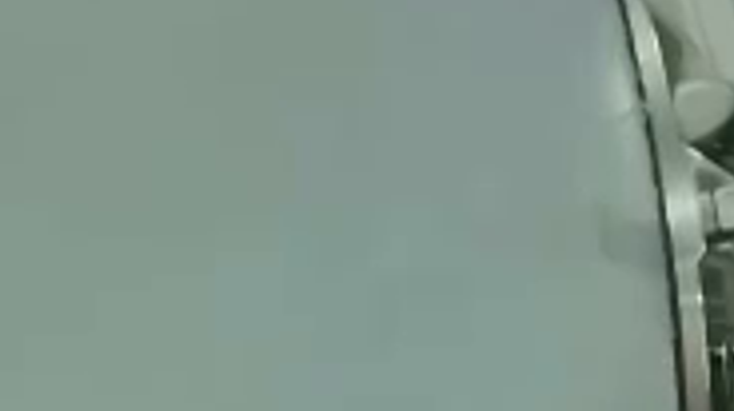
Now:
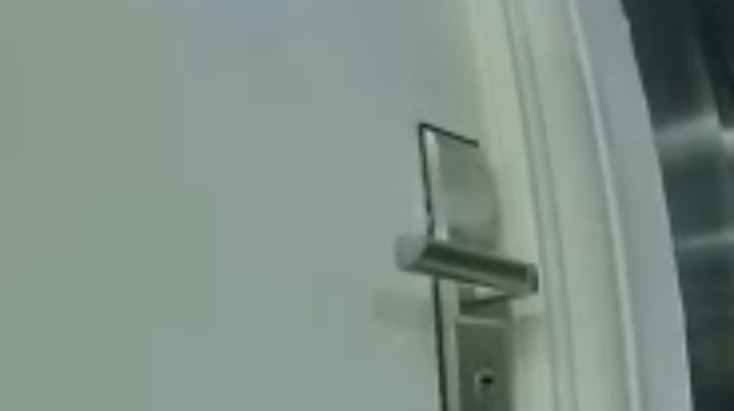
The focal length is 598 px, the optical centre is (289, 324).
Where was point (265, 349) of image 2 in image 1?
[446, 279]
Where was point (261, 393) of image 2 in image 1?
[440, 363]
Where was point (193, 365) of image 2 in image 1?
[318, 298]
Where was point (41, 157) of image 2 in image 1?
out of view
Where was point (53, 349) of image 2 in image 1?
[9, 236]
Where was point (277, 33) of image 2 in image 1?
out of view
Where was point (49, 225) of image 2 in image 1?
out of view
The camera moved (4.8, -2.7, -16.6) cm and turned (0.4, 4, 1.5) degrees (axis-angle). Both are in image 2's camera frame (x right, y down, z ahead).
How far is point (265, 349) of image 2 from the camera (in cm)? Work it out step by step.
In image 1: (446, 279)
Lens distortion: small
Corrected for the turn = (446, 279) rotated by (-0.4, -4, -1.5) degrees = (401, 280)
Disparity in x = 401 - 265 = 136 px
Pixels from centre = 401 - 289 = 112 px
Depth = (focal length · move right - pixels from centre · move ahead) / disparity = (598 · 4.8 - 112 · (-16.6)) / 136 = (2870.4 - (-1859.2)) / 136 = 4729.6 / 136 = 34.8 cm
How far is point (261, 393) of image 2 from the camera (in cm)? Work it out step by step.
In image 1: (440, 363)
Lens distortion: small
Corrected for the turn = (440, 363) rotated by (-0.4, -4, -1.5) degrees = (397, 363)
Disparity in x = 397 - 261 = 136 px
Pixels from centre = 397 - 289 = 108 px
Depth = (focal length · move right - pixels from centre · move ahead) / disparity = (598 · 4.8 - 108 · (-16.6)) / 136 = (2870.4 - (-1792.8)) / 136 = 4663.2 / 136 = 34.3 cm
